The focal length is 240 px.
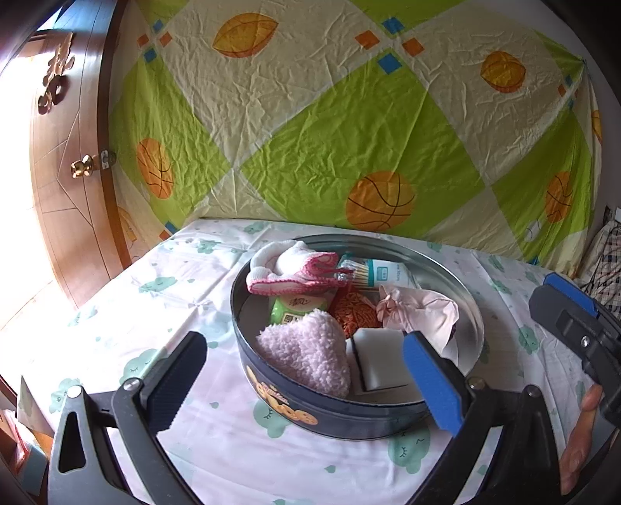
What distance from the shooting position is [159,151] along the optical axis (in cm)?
46.2

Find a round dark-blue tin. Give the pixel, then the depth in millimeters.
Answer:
(272, 392), 161 millimeters

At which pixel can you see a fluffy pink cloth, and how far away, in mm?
(307, 354), 159 mm

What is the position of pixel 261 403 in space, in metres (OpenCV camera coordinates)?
(-0.037, 0.123, 0.184)

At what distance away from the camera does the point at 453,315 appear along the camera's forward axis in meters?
0.23

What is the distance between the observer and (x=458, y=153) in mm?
366

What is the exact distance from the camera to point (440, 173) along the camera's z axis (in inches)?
15.79

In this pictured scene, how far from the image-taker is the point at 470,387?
0.06 metres

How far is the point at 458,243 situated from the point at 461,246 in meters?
0.01

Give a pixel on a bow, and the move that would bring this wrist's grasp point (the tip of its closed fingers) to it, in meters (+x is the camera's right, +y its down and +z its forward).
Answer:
(419, 311), offset (0.121, 0.013, 0.093)

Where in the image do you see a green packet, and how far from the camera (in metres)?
(295,307), 0.225 metres

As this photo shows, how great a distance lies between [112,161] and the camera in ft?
1.59

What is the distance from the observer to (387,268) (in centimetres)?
28.6

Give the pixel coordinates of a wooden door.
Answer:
(74, 175)

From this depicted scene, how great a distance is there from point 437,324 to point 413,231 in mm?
335

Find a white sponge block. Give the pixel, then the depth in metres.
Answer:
(380,361), 0.172 metres

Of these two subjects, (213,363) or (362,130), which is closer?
(213,363)

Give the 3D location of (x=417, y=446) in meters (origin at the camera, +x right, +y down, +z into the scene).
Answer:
(0.098, 0.156, 0.142)

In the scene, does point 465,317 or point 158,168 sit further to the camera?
point 158,168

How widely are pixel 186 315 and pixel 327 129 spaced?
39.8 cm

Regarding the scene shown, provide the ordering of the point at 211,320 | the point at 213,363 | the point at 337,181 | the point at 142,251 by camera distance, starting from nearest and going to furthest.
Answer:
the point at 213,363, the point at 211,320, the point at 337,181, the point at 142,251

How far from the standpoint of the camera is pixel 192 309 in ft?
0.93

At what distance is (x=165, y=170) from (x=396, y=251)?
55.4 cm
